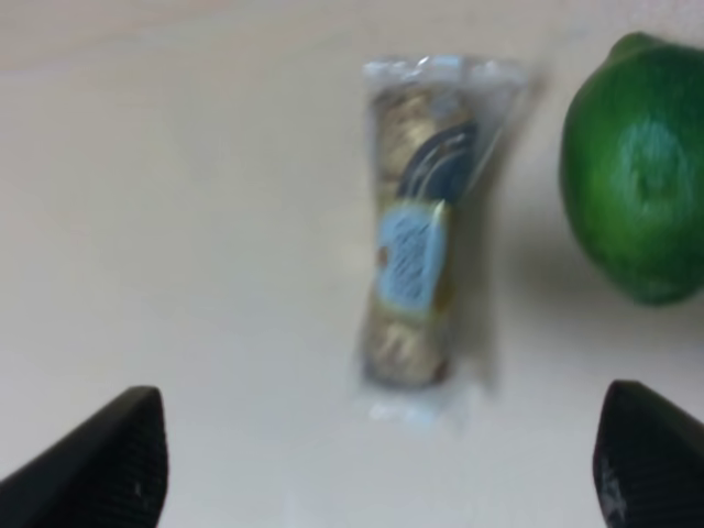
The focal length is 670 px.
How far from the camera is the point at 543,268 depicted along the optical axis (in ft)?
0.841

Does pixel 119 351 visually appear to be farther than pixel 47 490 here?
Yes

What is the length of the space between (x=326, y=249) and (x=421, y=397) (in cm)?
7.1

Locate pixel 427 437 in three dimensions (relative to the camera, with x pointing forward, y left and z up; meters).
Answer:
(0.269, -0.028, -0.068)

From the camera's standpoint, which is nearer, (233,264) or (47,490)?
(47,490)

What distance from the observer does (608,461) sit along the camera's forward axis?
0.105 meters

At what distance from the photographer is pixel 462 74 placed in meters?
0.245

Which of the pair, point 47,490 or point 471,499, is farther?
point 471,499

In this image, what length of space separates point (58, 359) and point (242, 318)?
8.1cm

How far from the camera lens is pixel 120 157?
27.3 centimetres

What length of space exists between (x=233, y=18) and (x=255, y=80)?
0.084 feet

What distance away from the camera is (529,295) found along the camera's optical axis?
26.0 cm

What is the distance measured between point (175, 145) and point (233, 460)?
0.429ft

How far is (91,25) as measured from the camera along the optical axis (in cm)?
27.0

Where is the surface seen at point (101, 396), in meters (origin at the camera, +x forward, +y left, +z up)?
(0.283, 0.108, -0.054)

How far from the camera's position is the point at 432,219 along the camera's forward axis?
20.8cm

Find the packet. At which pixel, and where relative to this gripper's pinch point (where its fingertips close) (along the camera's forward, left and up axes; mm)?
[419, 237], offset (86, -16, 40)

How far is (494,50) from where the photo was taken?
0.809 feet

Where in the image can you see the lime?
(641, 168)
